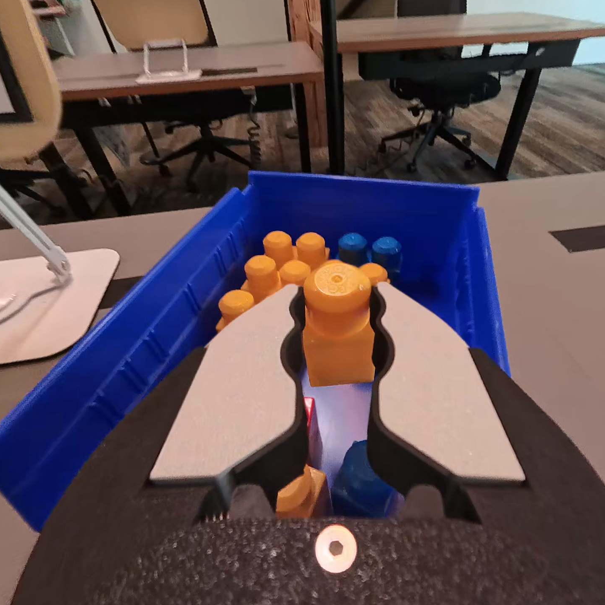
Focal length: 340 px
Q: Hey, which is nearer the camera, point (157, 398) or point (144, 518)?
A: Point (144, 518)
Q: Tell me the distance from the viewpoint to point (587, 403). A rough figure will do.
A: 23 centimeters
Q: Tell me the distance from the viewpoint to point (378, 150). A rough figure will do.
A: 242 centimeters
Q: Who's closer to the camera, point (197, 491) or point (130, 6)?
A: Point (197, 491)
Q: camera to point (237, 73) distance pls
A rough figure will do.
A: 137 centimeters
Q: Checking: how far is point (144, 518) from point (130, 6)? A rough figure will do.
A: 171 centimeters
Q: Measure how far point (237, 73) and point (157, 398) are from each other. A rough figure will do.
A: 159 centimeters
